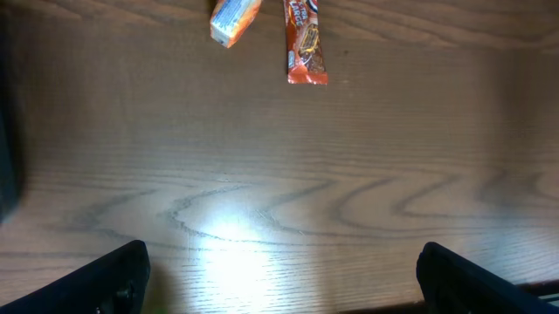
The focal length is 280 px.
1. How far would the fingers have to move in a straight line to touch the small white-orange packet seen at 236,20?
1: 2.5 inches 2: 6.1 inches 3: 3.9 inches 4: 9.4 inches
4
2. Which direction and how far sideways to align the fingertips with the red-orange candy bar seen at 305,44?
1: right by 1.0 inches 2: left by 1.0 inches
1
3. In the approach direction, what's the distance between the fingertips and the red-orange candy bar seen at 305,44?
1: 10.3 inches 2: 3.6 inches 3: 6.1 inches
1
4. In the tool frame, what's the up-or-down component of the offset to the red-orange candy bar seen at 305,44 from the tool axis?
1: down by 1.9 inches 2: up by 1.9 inches
2
